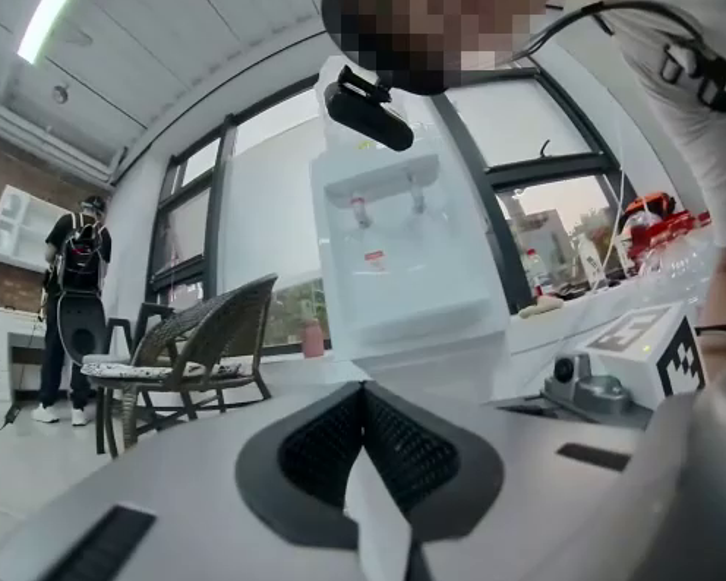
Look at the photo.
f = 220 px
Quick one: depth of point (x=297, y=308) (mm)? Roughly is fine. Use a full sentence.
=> The depth at point (x=297, y=308) is 1170mm.
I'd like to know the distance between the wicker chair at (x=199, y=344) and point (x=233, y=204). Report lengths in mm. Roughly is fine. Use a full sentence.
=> The estimated distance from point (x=233, y=204) to the wicker chair at (x=199, y=344) is 1486mm.
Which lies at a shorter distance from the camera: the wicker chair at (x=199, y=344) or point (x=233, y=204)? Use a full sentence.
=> Between the wicker chair at (x=199, y=344) and point (x=233, y=204), the one closer to the camera is the wicker chair at (x=199, y=344).
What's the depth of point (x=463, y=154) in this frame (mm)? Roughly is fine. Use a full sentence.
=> The image puts point (x=463, y=154) at a depth of 945mm.
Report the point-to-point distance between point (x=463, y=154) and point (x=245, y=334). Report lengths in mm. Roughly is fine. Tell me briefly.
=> Straight-line distance, point (x=463, y=154) to point (x=245, y=334): 1230mm.
